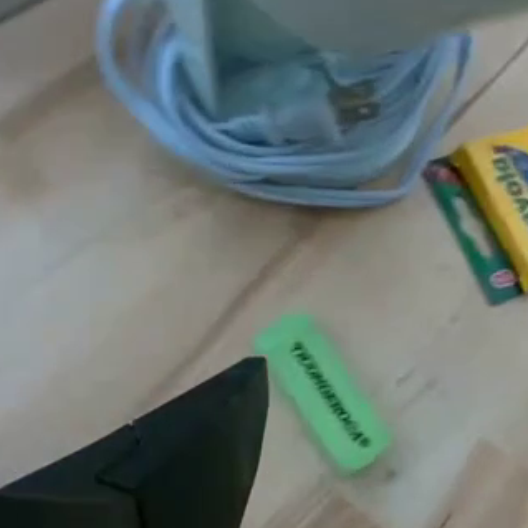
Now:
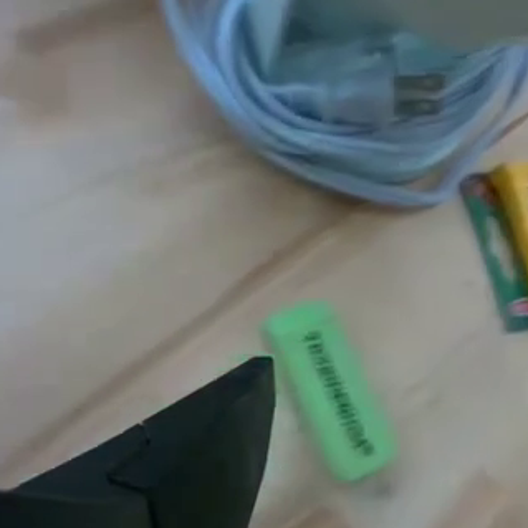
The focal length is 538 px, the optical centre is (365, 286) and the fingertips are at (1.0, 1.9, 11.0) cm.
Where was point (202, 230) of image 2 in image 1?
[185, 268]
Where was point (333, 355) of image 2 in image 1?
[319, 360]
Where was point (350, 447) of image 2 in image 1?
[348, 441]
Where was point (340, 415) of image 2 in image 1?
[335, 413]
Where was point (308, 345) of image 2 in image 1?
[295, 354]
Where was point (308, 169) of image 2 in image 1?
[272, 191]
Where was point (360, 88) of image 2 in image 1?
[298, 108]
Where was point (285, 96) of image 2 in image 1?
[232, 130]
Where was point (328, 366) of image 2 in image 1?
[316, 371]
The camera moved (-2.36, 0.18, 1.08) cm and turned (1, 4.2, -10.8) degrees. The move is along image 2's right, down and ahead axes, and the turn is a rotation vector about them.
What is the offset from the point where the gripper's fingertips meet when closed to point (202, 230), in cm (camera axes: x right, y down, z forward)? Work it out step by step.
Match in image 1: (185, 268)
Lens distortion: small
Without the rotation = (185, 268) rotated by (-1, -4.2, 10.8) degrees = (146, 239)
Disparity in x = 146 - 202 = -56 px
Pixels from centre = 146 - 365 = -219 px
Depth = (focal length * move right - pixels from centre * move ahead) / disparity = (538 * (-2.36) - (-219) * 1.08) / (-56) = (-1269.68 - (-236.52)) / (-56) = -1033.16 / (-56) = 18.4 cm
Right of the camera = (x - centre x) * depth / focal length = (202 - 365) * 18.4 / 538 = -5.6 cm
Down from the camera = (y - centre y) * depth / focal length = (230 - 286) * 18.4 / 538 = -1.9 cm
From the fingertips = (right, down, depth) - fingertips = (-5.6, -1.9, 18.4) - (1.0, 1.9, 11.0) = (-6.6, -3.8, 7.4) cm
Between the fingers? no
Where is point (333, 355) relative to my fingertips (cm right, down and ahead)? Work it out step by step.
Match in image 1: (319, 360)
Lens distortion: small
Without the rotation = (319, 360) rotated by (-1, -4.2, 10.8) degrees = (265, 357)
Disparity in x = 265 - 333 = -68 px
Pixels from centre = 265 - 365 = -100 px
Depth = (focal length * move right - pixels from centre * move ahead) / disparity = (538 * (-2.36) - (-100) * 1.08) / (-68) = (-1269.68 - (-108)) / (-68) = -1161.68 / (-68) = 17.1 cm
Right of the camera = (x - centre x) * depth / focal length = (333 - 365) * 17.1 / 538 = -1.0 cm
Down from the camera = (y - centre y) * depth / focal length = (355 - 286) * 17.1 / 538 = 2.2 cm
From the fingertips = (right, down, depth) - fingertips = (-1.0, 2.2, 17.1) - (1.0, 1.9, 11.0) = (-2.0, 0.3, 6.1) cm
Between the fingers? no
